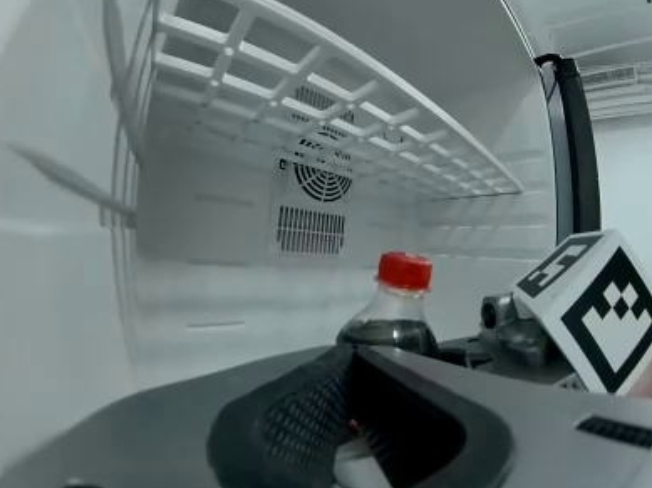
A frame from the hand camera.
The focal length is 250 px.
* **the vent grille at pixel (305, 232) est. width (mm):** 49
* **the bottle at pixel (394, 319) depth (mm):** 158
